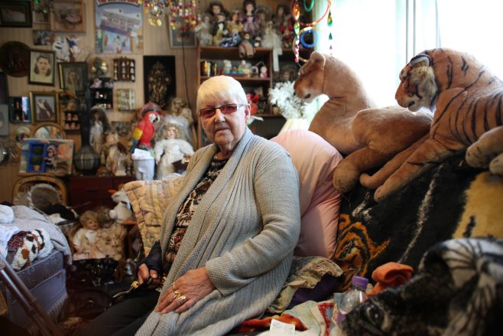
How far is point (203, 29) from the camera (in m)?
3.105
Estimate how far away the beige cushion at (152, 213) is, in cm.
157.6
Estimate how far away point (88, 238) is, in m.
2.543
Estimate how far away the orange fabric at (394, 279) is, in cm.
75.7
